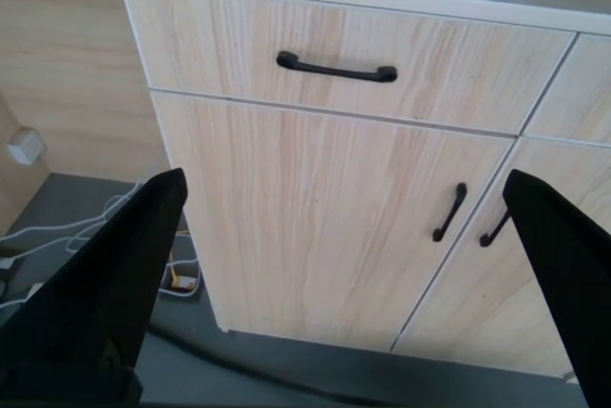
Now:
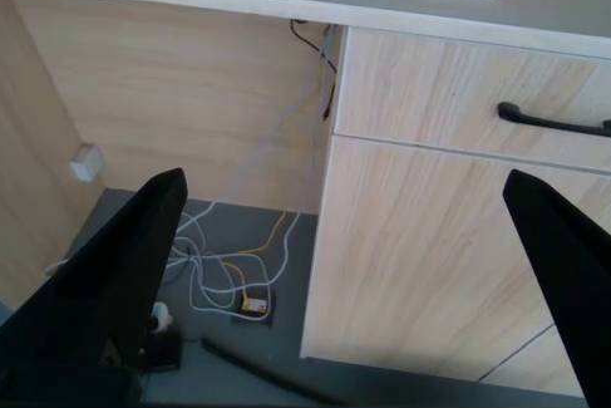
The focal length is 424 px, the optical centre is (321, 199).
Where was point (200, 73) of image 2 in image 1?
[117, 55]
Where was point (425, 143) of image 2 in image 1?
[233, 96]
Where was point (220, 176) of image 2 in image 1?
[155, 159]
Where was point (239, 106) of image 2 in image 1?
hidden
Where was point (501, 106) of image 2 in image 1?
[280, 54]
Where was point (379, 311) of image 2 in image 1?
[268, 277]
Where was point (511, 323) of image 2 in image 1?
[392, 287]
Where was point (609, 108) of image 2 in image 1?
[376, 54]
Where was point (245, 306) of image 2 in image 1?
[175, 283]
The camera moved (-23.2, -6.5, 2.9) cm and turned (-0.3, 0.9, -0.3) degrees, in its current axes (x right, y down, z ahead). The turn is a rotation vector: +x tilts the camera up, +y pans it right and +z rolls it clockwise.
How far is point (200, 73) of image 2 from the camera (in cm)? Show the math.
Same point in image 1: (117, 55)
Lens distortion: small
Without the rotation = (117, 55) rotated by (0.3, -0.9, 0.3) degrees = (109, 50)
Disparity in x = 109 - 200 = -91 px
Pixels from centre = 109 - 321 = -212 px
Depth = (focal length * move right - pixels from centre * move ahead) / disparity = (424 * (-23.2) - (-212) * 2.9) / (-91) = (-9836.8 - (-614.8)) / (-91) = -9222 / (-91) = 101.3 cm
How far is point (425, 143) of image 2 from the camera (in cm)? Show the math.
Same point in image 1: (233, 96)
Lens distortion: small
Without the rotation = (233, 96) rotated by (0.3, -0.9, 0.3) degrees = (226, 93)
Disparity in x = 226 - 425 = -199 px
Pixels from centre = 226 - 321 = -95 px
Depth = (focal length * move right - pixels from centre * move ahead) / disparity = (424 * (-23.2) - (-95) * 2.9) / (-199) = (-9836.8 - (-275.5)) / (-199) = -9561.3 / (-199) = 48.0 cm
